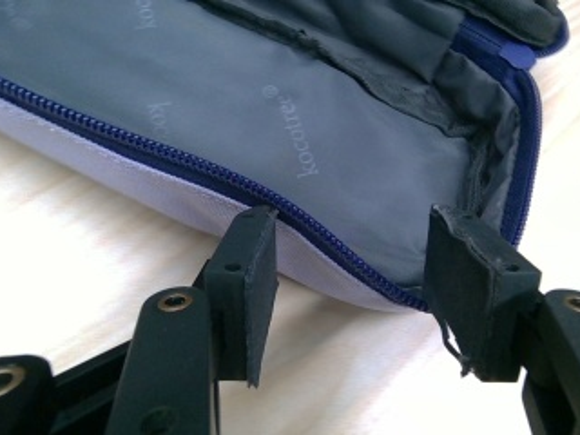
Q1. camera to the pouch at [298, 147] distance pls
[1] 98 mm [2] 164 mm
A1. [2] 164 mm

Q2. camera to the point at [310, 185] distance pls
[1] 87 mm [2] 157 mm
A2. [2] 157 mm

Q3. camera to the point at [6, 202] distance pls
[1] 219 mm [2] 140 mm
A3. [2] 140 mm

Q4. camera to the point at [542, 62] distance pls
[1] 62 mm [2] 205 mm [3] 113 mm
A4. [2] 205 mm

